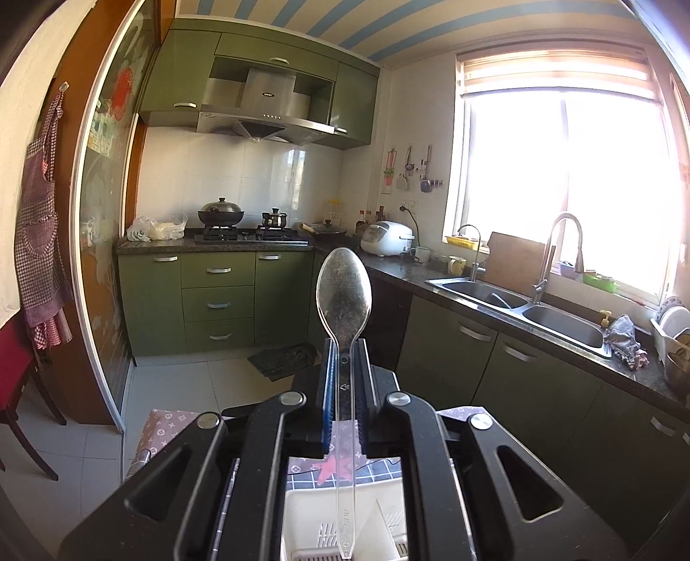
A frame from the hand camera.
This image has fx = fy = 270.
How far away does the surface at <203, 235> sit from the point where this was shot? 1.56 m
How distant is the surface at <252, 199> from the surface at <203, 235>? 0.55 m
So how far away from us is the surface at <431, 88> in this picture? 1.45 m
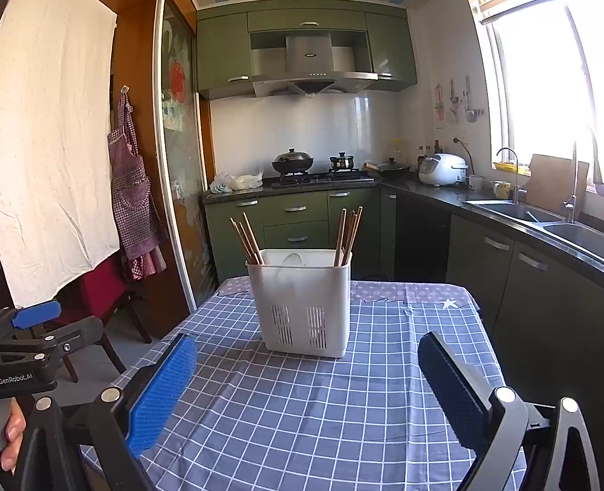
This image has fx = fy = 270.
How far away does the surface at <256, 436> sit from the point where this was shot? 0.27 m
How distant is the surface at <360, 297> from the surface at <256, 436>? 0.37 m
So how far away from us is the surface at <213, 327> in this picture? 0.50 m
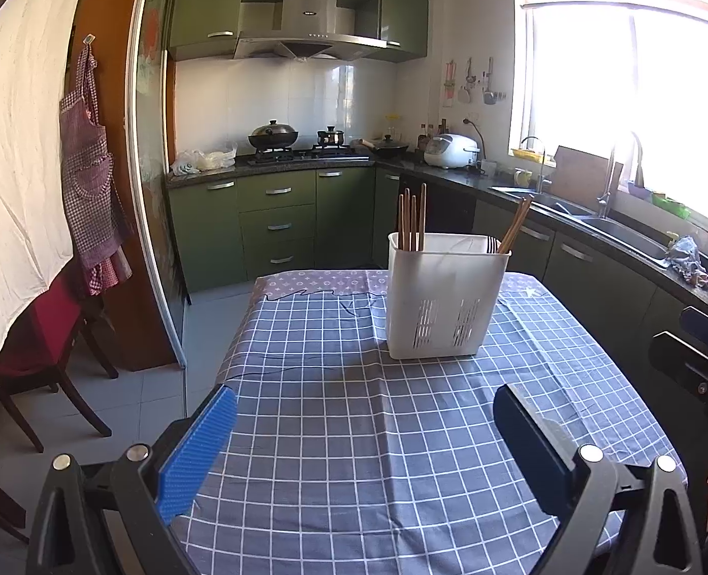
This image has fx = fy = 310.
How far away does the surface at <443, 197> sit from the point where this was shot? 1.38 m
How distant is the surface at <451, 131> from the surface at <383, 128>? 0.64 m
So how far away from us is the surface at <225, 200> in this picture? 1.61 m
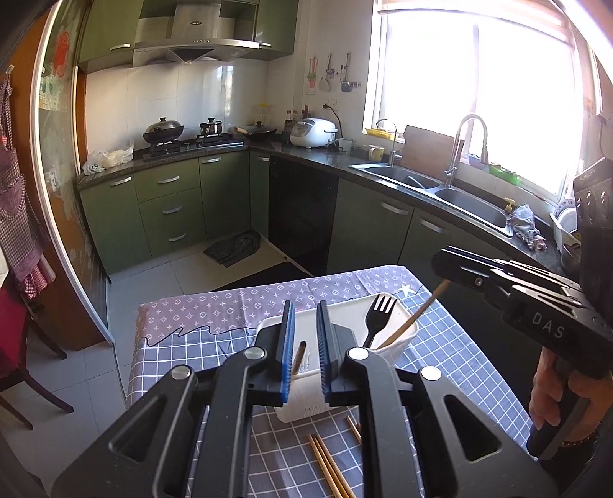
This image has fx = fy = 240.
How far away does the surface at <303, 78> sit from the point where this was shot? 1.63 m
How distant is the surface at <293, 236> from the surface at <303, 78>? 1.38 m
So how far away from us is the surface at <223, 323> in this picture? 0.38 m
